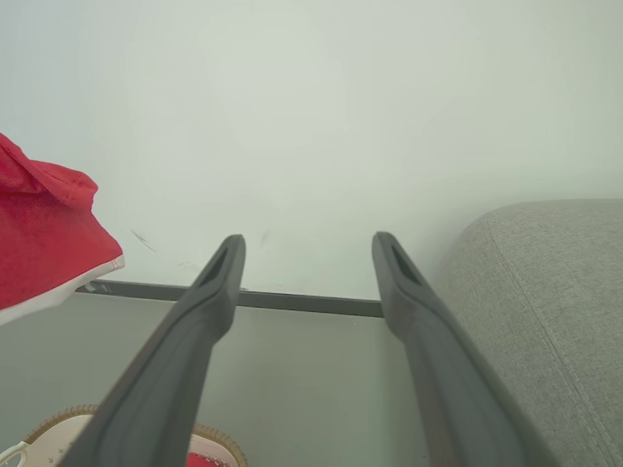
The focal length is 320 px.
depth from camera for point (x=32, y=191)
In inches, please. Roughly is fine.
8 inches
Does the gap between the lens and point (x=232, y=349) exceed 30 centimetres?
Yes
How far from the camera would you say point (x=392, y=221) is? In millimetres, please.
517 millimetres
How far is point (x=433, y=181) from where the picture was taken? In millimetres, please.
467 millimetres
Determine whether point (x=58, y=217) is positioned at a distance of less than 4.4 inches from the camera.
No
